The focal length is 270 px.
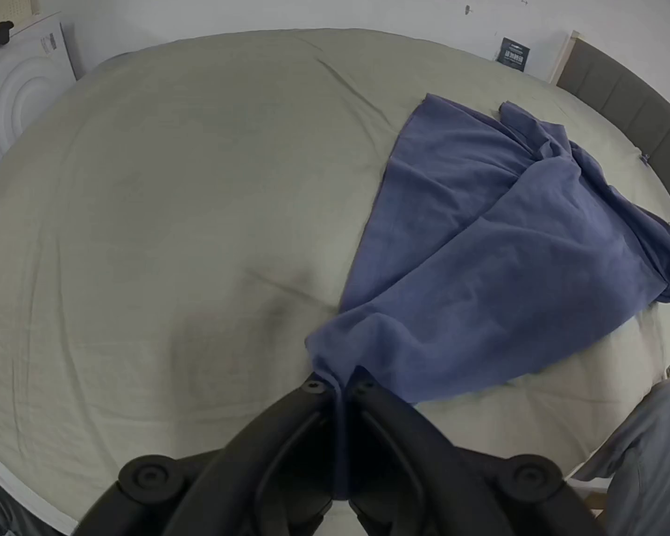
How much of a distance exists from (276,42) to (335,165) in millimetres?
529

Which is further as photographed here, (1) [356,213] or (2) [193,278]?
(1) [356,213]

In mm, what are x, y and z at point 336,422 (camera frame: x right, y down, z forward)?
(0, 58, 90)

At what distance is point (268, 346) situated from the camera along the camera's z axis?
144mm

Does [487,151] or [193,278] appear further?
[487,151]

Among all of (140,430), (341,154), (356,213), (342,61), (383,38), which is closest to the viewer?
(140,430)

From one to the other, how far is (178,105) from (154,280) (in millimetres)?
279

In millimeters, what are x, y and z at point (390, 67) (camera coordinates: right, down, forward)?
(105, -382, 403)

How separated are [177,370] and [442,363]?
150 millimetres

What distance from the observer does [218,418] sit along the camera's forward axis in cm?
12.0

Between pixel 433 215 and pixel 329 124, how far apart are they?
15.6 cm

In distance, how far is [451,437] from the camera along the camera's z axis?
0.123 metres

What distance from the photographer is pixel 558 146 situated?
264mm

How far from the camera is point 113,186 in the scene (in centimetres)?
19.7

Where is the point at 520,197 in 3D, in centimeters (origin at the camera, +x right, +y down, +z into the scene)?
(18.3, -6.8, 21.4)

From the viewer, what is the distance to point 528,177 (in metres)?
0.229

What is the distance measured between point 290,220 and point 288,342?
0.294 ft

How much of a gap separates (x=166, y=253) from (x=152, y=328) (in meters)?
0.056

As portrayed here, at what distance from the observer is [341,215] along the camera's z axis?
0.197 meters

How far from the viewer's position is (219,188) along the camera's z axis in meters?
0.202

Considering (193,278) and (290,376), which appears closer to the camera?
(290,376)

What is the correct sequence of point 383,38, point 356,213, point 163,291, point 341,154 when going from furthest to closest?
point 383,38, point 341,154, point 356,213, point 163,291

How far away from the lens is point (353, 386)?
93 mm
